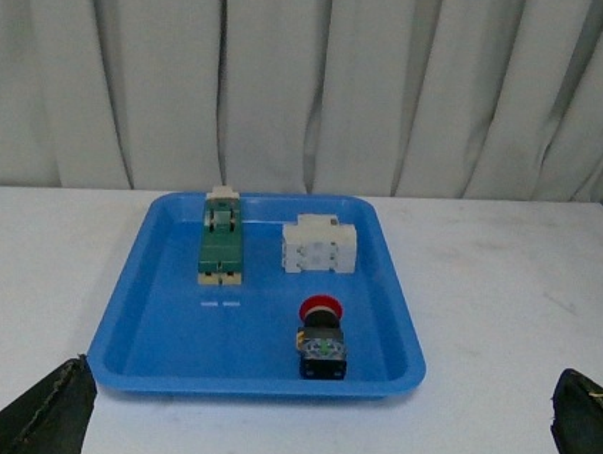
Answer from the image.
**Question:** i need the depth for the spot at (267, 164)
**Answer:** Estimated at 72.7 cm.

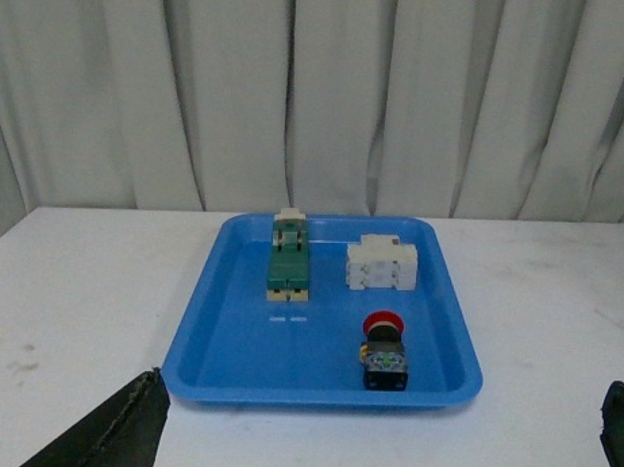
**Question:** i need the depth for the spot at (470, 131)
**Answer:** Estimated at 68.8 cm.

